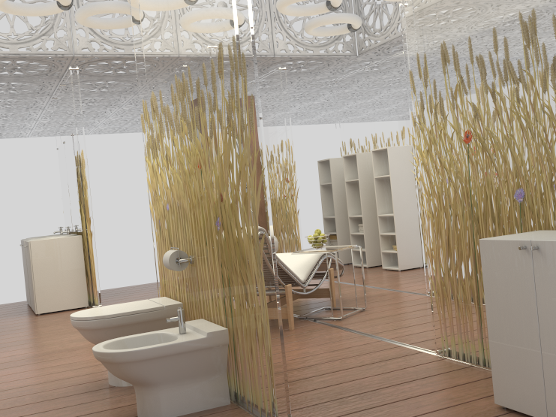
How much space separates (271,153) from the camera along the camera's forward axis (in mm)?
8650

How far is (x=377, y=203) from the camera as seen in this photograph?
8128 mm

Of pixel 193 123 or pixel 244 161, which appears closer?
pixel 244 161

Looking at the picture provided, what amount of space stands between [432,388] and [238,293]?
106cm

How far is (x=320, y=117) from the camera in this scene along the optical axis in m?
15.5

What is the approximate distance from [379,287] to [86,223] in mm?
3161

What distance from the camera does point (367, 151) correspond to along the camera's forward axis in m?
8.86

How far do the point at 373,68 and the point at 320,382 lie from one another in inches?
229

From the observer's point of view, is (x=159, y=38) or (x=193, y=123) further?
(x=159, y=38)

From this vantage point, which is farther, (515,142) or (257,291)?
(515,142)

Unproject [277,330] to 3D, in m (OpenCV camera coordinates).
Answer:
(0.00, 0.53, 2.88)

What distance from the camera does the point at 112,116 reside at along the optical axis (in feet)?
40.3

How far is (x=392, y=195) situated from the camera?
7.82 m

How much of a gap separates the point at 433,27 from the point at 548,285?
5.38 ft

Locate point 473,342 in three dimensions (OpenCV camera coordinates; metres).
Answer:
(1.03, 0.70, 3.50)

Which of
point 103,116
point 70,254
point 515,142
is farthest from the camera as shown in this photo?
point 103,116

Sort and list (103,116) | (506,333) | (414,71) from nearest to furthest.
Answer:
(506,333)
(414,71)
(103,116)

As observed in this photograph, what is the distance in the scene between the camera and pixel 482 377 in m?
3.32

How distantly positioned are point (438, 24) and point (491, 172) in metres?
0.86

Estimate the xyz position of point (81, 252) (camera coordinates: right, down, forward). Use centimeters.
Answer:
(-215, 48, 731)

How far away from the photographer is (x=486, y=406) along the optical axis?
2.90 metres

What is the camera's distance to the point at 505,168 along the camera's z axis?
3.18m

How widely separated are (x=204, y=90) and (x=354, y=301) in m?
3.28
